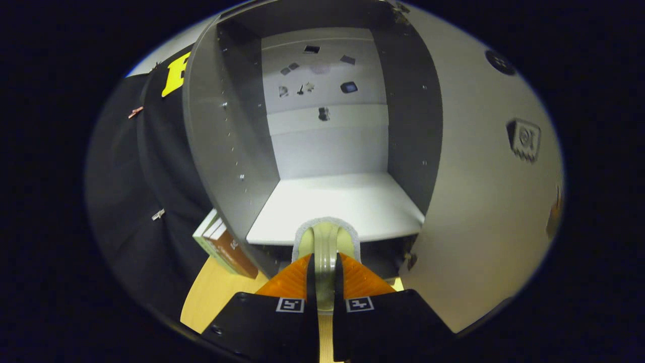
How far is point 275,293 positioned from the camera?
0.240ft

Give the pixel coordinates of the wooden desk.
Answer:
(211, 297)
